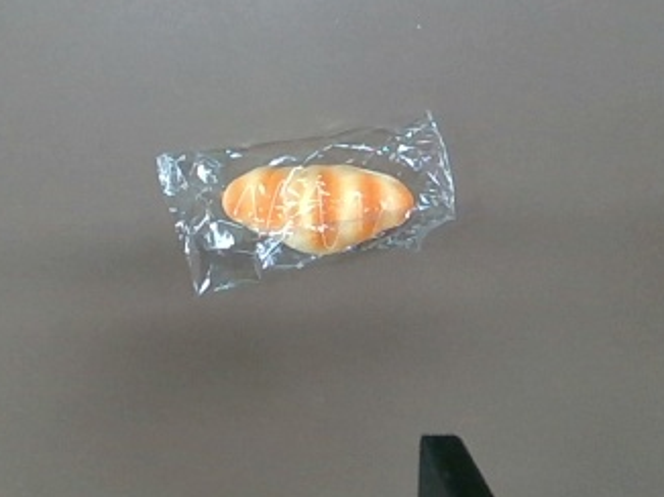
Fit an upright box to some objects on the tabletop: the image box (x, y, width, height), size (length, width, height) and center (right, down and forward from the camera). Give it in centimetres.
- plastic-wrapped bread roll: [222, 165, 194, 90]; [12.8, 6.1, 2.3]; [-1.0, -2.9, 55.8] cm

